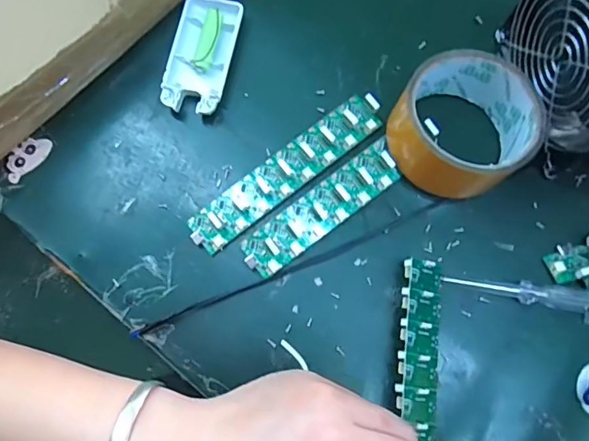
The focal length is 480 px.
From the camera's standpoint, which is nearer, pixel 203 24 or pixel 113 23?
pixel 113 23

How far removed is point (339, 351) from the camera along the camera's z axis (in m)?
0.322

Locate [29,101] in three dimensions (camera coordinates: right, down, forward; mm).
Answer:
(-185, -83, 324)

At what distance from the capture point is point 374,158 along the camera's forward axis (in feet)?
1.129

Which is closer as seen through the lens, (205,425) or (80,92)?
(205,425)

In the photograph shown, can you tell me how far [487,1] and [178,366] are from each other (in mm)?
356

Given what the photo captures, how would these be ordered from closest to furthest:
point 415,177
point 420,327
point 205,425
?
point 205,425 < point 420,327 < point 415,177

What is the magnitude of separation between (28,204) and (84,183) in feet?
0.142

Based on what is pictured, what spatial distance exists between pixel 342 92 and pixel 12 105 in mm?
234

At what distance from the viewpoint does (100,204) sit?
344mm

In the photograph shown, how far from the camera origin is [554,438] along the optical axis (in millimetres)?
310

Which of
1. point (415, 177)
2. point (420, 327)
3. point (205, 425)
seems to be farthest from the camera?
point (415, 177)

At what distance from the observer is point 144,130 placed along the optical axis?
0.357m

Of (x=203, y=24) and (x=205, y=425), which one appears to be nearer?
(x=205, y=425)

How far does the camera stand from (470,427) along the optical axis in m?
0.310

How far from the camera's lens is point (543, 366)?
1.046 feet

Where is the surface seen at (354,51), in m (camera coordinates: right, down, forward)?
(0.047, -0.132, 0.372)

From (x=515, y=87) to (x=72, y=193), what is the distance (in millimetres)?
318

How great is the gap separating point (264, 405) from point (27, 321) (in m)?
1.020

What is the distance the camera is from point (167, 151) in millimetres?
355

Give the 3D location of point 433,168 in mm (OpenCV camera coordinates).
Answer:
(96, -37, 337)

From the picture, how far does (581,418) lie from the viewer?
1.029 ft

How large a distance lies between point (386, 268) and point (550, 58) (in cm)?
17.0
